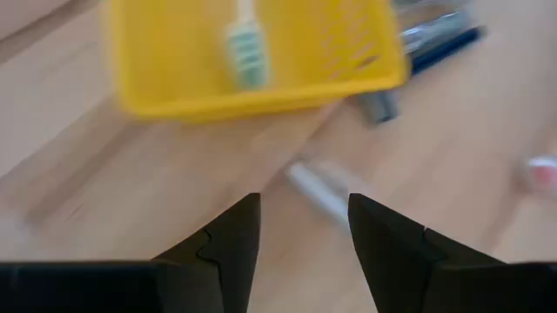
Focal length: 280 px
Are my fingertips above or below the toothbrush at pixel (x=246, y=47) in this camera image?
Below
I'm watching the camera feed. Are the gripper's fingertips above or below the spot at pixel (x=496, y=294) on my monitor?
Above
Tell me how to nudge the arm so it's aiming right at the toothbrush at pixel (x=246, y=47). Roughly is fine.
Left: 1 in and up: 2 in
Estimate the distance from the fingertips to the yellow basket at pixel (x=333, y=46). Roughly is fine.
Roughly 4 in
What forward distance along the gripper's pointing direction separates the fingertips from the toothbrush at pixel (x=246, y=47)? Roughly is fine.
Roughly 2 in
